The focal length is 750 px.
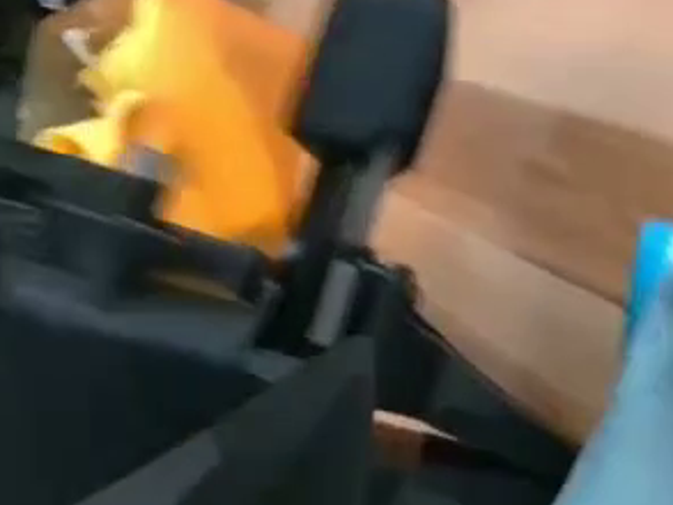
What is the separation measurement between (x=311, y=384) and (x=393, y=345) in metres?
0.069

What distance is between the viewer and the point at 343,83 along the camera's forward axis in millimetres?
164

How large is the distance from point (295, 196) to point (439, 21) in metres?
0.163

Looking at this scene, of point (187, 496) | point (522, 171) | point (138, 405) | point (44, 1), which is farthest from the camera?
point (44, 1)

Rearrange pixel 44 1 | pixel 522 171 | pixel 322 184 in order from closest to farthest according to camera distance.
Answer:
pixel 322 184 → pixel 522 171 → pixel 44 1

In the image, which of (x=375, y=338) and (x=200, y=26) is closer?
(x=375, y=338)

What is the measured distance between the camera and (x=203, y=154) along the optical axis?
31.0 cm

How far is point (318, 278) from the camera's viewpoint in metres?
0.159

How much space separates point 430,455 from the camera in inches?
6.33

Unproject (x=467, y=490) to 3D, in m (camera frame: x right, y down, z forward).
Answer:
(0.029, 0.051, 0.159)

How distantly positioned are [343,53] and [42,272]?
0.075m

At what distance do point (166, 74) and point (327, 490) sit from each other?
0.808 feet

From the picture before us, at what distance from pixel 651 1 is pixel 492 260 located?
87 mm

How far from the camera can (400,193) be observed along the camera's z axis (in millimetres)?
267

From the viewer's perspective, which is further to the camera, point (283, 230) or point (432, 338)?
point (283, 230)

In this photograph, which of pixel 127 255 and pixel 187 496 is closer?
pixel 187 496

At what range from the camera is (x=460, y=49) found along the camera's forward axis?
24.6cm

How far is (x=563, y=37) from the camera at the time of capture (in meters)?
0.208

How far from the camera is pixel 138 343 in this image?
0.485 feet

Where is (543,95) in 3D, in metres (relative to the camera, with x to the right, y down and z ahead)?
(0.061, -0.046, 0.213)

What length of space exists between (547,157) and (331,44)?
0.078 metres

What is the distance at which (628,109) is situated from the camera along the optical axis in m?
0.187

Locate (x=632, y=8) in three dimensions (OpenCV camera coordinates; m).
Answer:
(0.079, -0.066, 0.188)
